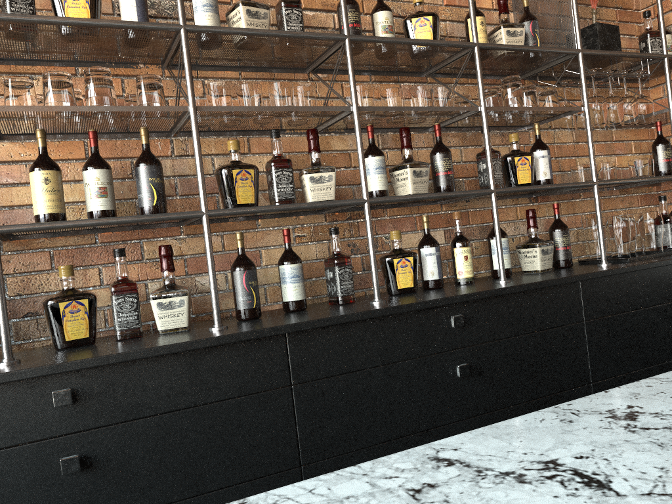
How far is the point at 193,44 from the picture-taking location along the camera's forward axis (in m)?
1.94

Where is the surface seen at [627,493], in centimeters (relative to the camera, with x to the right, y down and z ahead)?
(21, 17, 42)

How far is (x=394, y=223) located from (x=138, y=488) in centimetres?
143

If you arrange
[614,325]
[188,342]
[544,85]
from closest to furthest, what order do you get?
1. [188,342]
2. [614,325]
3. [544,85]

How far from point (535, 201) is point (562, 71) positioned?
64cm

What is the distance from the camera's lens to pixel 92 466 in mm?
1496

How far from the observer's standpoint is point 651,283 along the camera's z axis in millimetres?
2439

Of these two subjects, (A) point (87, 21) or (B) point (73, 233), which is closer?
(A) point (87, 21)

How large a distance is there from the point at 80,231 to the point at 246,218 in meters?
0.58

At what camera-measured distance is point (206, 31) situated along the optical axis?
5.91 feet

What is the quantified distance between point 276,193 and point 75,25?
781mm

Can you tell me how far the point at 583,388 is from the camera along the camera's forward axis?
224 centimetres

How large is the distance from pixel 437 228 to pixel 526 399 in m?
0.83

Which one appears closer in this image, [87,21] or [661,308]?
[87,21]

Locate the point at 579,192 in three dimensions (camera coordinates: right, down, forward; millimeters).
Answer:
(1233, -301, 2952)

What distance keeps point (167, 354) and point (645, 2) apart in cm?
316

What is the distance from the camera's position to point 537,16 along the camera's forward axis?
2685 millimetres

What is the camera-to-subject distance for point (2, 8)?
1709 mm

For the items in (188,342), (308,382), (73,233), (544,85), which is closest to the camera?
(188,342)

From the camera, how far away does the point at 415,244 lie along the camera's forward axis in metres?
2.52

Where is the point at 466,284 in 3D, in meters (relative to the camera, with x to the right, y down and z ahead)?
(0.52, 0.13, 2.34)

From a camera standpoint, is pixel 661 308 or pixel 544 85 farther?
pixel 544 85

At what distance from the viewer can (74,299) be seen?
1.71 meters
